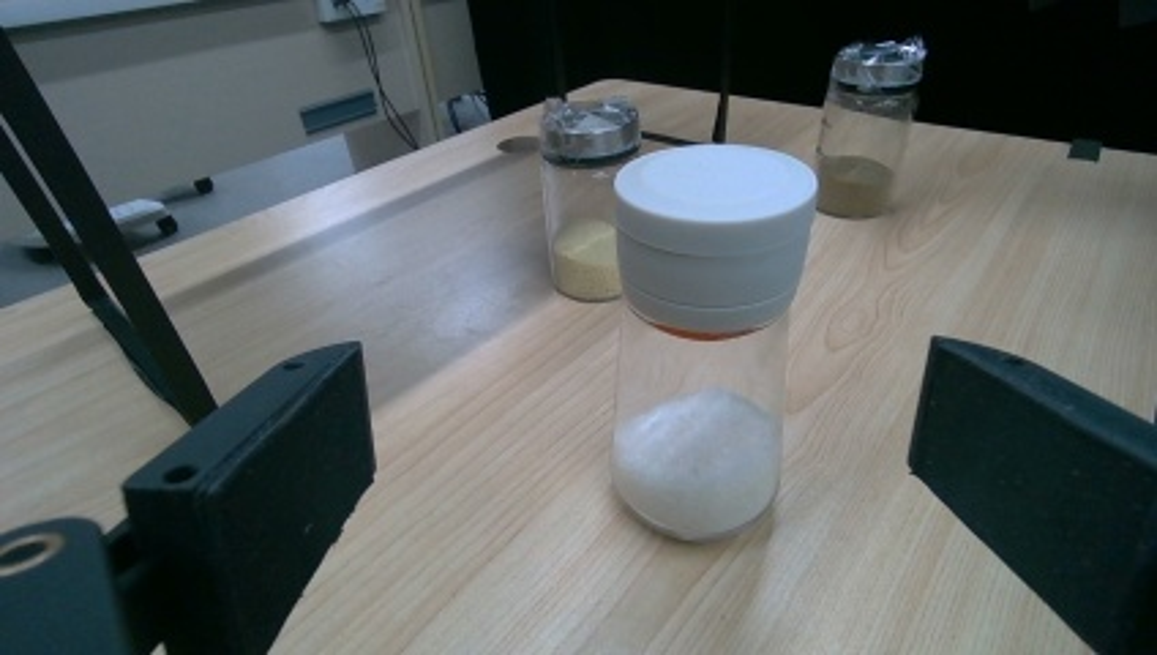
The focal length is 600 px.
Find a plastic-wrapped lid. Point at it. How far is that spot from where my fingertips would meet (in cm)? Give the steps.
Where the fingertips would meet: at (629, 369), depth ≈ 11.4 cm
Plastic-wrapped lid: at (716, 200), depth ≈ 18.7 cm
Forward = object depth - fingertip depth = 18.7 - 11.4 = 7.3 cm
Right of the fingertips ≈ 3.4 cm
Down from the fingertips ≈ -4.8 cm
Distance = √(forward² + right² + down²) = √(7.3² + 3.4² + (-4.8)²) = 9.4 cm
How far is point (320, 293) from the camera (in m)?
0.47
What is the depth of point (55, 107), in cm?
123.5
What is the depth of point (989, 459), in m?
0.08
